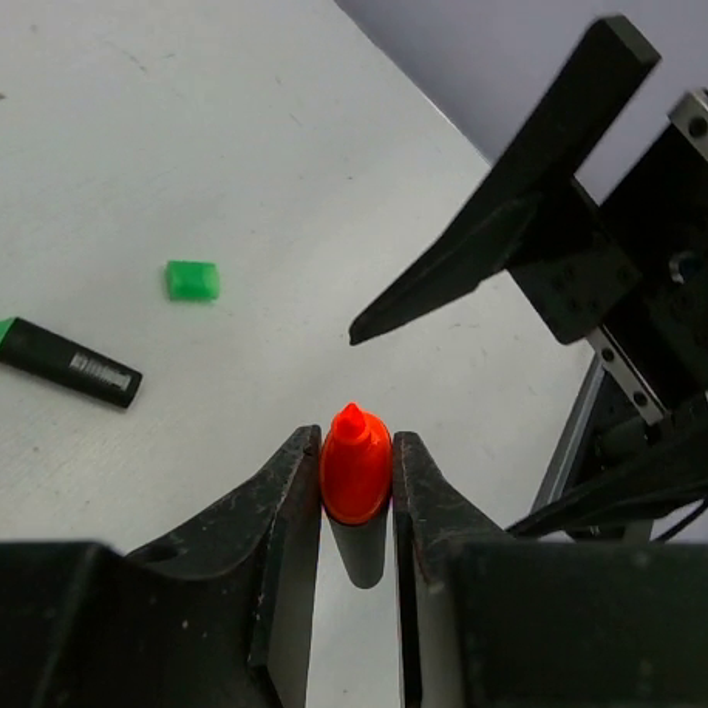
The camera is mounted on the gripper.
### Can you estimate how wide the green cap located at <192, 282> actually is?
3.3 cm.

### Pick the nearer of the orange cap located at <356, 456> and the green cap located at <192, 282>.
The orange cap.

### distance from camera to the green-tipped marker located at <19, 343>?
32.3 cm.

